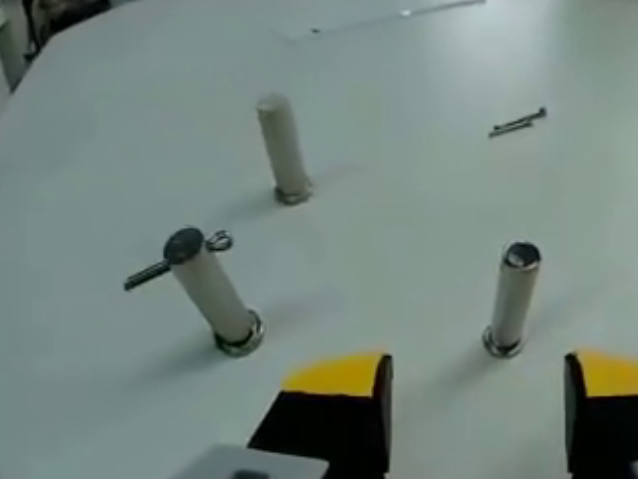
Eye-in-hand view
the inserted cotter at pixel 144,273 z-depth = 167 millimeters
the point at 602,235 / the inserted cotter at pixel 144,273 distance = 234 millimeters
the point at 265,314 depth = 217 millimeters
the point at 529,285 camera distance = 138 millimeters
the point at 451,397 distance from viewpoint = 167 millimeters
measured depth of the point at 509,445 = 146 millimeters
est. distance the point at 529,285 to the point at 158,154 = 302 millimeters
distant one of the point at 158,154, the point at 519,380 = the point at 158,154
